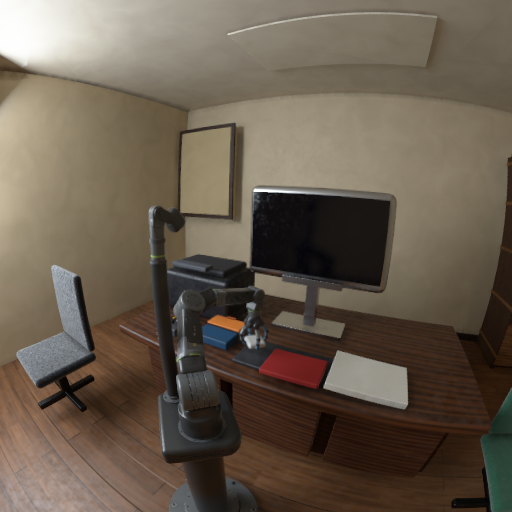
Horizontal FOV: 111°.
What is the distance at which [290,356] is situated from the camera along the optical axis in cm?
122.5

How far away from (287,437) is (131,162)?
11.197 ft

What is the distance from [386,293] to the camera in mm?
3054

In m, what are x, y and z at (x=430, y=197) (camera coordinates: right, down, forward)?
(2.047, -0.686, 2.595)

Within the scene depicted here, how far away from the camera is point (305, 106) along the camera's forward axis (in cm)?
302.8

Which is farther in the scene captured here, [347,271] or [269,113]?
[269,113]

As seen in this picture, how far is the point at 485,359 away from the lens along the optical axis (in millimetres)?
2114

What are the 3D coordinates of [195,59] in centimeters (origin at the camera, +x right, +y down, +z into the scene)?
(-59.7, -193.7, 206.9)

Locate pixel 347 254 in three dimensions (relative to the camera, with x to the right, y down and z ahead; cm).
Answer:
(49.2, -0.8, 136.8)

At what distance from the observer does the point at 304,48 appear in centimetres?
178.8

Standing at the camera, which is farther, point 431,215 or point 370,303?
point 370,303

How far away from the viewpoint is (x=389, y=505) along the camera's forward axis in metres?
0.902

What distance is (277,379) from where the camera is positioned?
1.121 metres

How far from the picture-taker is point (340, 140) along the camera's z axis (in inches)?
115.82

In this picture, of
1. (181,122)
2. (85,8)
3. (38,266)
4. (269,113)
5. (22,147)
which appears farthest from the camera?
(181,122)

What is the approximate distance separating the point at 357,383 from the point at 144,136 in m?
3.655

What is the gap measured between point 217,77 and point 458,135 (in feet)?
9.554

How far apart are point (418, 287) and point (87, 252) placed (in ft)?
13.215

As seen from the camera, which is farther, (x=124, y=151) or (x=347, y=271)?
(x=124, y=151)

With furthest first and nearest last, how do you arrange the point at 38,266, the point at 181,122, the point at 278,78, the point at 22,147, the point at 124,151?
the point at 181,122 → the point at 124,151 → the point at 278,78 → the point at 38,266 → the point at 22,147

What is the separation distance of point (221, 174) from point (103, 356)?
2.736 meters

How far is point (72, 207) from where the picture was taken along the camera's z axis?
2.427 m

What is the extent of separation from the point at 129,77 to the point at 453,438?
4593 millimetres
